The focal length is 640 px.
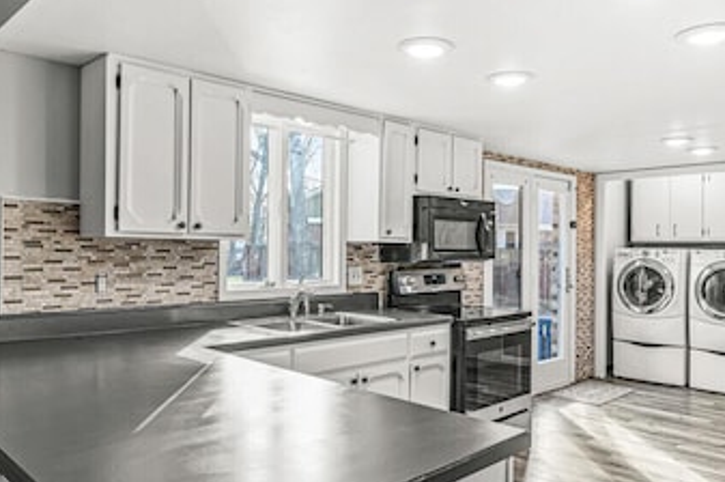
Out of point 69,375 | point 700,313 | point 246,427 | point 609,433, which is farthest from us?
point 700,313

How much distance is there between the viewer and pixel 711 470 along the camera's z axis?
12.6 feet

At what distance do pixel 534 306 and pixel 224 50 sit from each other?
13.4 feet

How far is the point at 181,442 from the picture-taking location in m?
1.33

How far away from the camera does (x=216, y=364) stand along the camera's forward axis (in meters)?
2.22

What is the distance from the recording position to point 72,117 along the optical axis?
2970 mm

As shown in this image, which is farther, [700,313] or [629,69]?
[700,313]

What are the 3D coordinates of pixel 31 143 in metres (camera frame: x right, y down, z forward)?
(-1.45, -0.43, 2.83)

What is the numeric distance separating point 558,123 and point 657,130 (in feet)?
2.50

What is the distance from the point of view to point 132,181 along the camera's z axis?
2.81 m

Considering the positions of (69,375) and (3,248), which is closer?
(69,375)

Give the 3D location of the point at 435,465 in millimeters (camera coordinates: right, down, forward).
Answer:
(137, 420, 1189)

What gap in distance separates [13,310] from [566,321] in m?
5.03

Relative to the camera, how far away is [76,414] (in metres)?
1.56

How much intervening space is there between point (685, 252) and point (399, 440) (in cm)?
584

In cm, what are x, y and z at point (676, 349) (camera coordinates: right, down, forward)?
(311, 108, 630)

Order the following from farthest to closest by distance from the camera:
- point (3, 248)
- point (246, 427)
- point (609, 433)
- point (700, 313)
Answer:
point (700, 313) > point (609, 433) > point (3, 248) > point (246, 427)

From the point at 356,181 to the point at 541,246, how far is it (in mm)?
2593

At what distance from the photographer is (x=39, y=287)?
2.82 meters

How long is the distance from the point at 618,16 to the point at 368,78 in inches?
50.3

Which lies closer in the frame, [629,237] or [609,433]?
[609,433]

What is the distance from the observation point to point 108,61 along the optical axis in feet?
9.05

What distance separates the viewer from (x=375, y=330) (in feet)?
11.3
